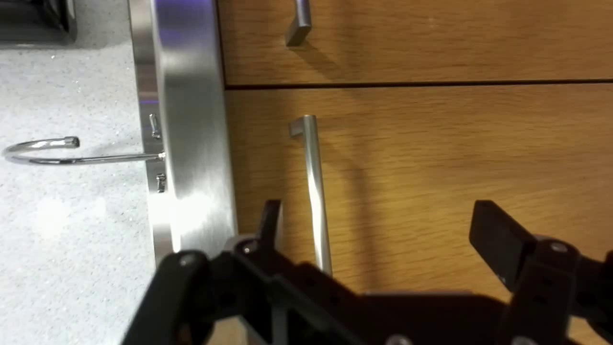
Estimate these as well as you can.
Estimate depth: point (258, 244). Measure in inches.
4.7
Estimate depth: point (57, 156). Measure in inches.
31.0
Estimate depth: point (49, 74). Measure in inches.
32.0
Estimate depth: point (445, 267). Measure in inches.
11.7
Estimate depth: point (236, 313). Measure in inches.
4.6
